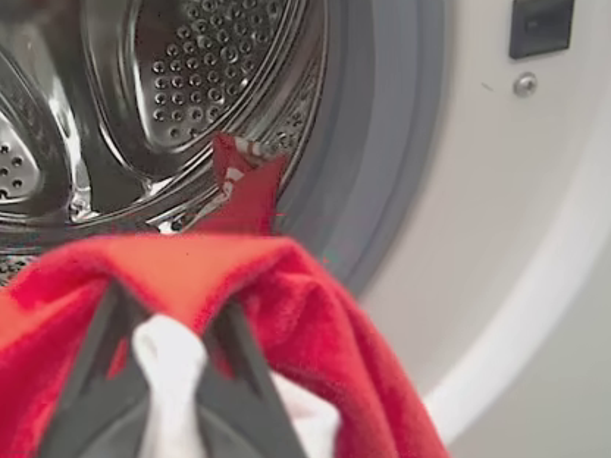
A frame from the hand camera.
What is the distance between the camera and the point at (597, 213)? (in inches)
10.6 in
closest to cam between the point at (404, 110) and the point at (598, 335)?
The point at (404, 110)
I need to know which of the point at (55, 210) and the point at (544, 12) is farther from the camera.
The point at (55, 210)
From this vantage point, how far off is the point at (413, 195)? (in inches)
10.4 in
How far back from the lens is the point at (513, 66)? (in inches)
9.7 in
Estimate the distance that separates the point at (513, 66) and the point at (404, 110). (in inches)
1.5 in
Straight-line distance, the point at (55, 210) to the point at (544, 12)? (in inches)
18.5 in
